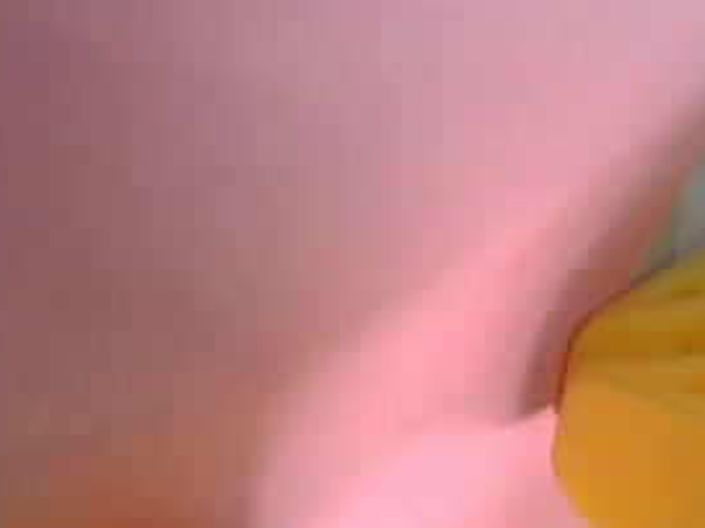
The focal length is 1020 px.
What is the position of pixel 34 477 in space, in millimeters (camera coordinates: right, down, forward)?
(-25, 17, 77)

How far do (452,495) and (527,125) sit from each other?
4.5 centimetres

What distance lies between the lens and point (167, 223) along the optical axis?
0.079 metres

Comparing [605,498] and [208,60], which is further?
[605,498]

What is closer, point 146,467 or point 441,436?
point 146,467

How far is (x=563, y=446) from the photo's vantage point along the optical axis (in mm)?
122

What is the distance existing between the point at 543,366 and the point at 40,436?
0.224ft

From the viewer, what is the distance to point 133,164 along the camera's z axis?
0.074 metres

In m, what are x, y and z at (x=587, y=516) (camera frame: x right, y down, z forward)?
(0.026, 0.028, 0.118)

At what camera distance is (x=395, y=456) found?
11.3 cm

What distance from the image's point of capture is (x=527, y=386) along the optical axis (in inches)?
4.96

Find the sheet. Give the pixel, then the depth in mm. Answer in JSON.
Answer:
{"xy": [335, 73], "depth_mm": 86}

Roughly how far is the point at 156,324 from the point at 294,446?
0.079 ft

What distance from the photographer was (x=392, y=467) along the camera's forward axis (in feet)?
0.371

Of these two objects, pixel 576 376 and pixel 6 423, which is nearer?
pixel 6 423

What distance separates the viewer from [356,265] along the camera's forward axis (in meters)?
0.097

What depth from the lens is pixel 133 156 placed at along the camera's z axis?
74 mm
